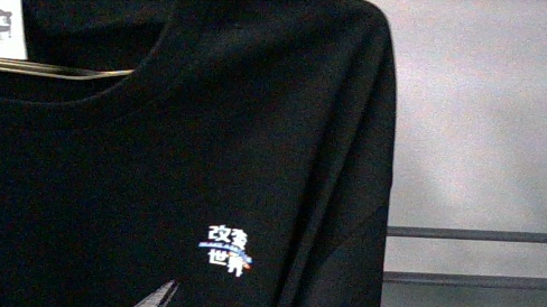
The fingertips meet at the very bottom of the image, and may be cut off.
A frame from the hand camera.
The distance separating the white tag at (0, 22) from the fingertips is 26.4 cm.
